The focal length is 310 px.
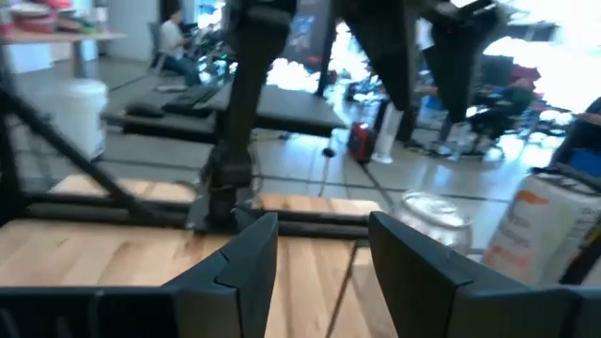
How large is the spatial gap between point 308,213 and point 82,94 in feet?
8.064

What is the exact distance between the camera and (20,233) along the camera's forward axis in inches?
20.07

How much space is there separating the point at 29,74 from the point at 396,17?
549.5cm

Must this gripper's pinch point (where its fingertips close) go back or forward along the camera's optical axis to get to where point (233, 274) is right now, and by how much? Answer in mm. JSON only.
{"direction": "back", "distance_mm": 46}

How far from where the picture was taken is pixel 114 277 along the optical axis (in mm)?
460

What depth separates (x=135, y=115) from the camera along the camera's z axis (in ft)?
3.167

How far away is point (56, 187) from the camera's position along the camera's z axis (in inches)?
24.78

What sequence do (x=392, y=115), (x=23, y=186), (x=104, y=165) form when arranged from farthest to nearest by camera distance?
1. (x=392, y=115)
2. (x=104, y=165)
3. (x=23, y=186)

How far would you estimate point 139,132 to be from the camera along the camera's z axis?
96.3cm

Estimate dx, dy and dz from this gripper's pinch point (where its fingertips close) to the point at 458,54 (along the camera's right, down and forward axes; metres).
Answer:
(0.118, -0.112, 0.135)

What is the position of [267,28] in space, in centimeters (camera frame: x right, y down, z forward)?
(-4.2, -18.9, 40.5)

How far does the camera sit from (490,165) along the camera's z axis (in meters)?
4.428

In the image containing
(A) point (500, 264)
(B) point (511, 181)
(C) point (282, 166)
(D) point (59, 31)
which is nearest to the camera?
(A) point (500, 264)

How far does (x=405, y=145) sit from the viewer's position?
4.616 meters

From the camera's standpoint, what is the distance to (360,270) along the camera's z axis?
0.345 meters

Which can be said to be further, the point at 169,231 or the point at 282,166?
the point at 282,166

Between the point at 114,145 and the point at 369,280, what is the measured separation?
3.226 metres

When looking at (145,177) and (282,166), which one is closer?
(145,177)

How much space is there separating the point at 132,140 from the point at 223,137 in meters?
3.049

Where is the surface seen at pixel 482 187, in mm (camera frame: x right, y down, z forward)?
(2155, 191, 3560)

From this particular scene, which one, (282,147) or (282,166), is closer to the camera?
(282,166)

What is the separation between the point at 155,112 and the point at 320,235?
0.698 metres

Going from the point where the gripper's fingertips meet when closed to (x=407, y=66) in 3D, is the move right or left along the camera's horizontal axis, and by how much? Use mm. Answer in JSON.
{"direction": "right", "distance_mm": 53}

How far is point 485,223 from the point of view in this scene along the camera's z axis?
8.995 feet

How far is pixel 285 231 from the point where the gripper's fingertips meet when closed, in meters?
0.533

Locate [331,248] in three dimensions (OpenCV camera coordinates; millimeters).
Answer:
(68, 156, 617)

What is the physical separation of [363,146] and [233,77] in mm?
3315
